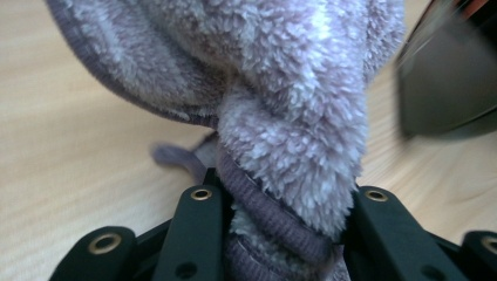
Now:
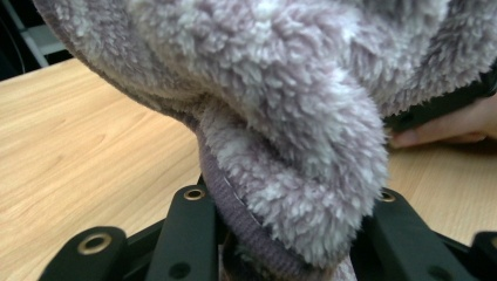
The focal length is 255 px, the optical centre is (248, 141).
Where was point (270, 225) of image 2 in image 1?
moved
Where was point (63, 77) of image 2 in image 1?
out of view
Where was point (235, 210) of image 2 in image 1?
moved
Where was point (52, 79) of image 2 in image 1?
out of view
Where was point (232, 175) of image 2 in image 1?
moved
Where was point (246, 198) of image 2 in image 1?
moved
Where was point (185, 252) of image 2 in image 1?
on the gripper
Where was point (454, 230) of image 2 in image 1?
out of view
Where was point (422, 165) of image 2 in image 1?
out of view
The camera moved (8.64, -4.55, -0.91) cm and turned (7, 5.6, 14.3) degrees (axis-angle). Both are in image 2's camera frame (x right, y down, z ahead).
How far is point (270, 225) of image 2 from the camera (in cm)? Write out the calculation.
Same point in image 1: it moved, so can't triangulate
Estimated depth ≈ 6.6 cm
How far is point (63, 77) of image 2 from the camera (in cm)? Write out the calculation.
Same point in image 1: out of view, so can't triangulate
Estimated depth ≈ 36.9 cm
